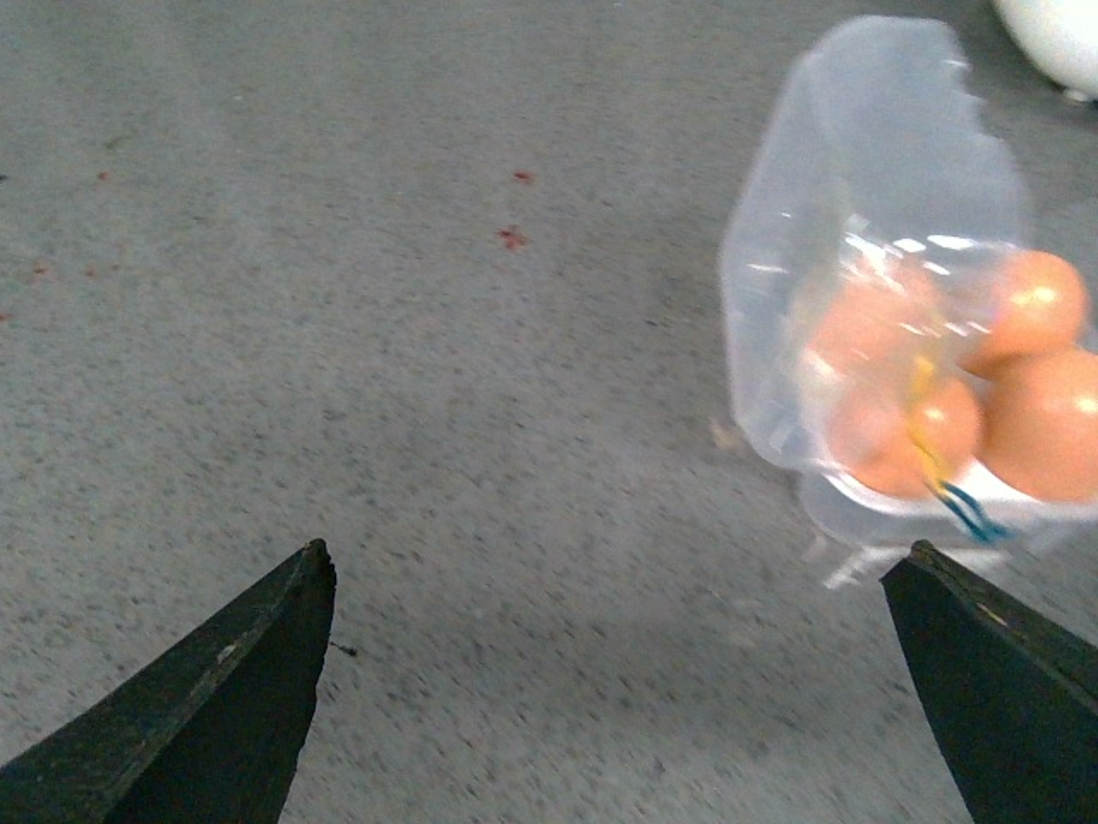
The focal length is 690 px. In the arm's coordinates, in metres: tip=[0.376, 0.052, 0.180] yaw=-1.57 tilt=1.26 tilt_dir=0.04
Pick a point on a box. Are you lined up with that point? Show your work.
Box: pixel (889, 505)
Where the gripper would land, going straight down: (623, 790)
Offset right in the picture: about 0.086 m
Offset up in the picture: about 0.068 m
Picture right, in the arm's axes = (cos(yaw), sin(yaw)) = (cos(-1.57), sin(-1.57)) = (0.001, -1.000)
Picture up, in the arm's axes = (-sin(yaw), cos(yaw)) = (1.000, 0.001)
Move = offset right * picture right + offset up * picture up = 0.086 * (0.001, -1.000) + 0.068 * (1.000, 0.001) = (0.068, -0.086) m
New position = tip + move = (0.376, 0.052) + (0.068, -0.086) = (0.444, -0.034) m
Length of the move = sqrt(0.068^2 + (-0.086)^2) = 0.110 m
Lined up (within 0.02 m)? 0.110 >= 0.02, so no
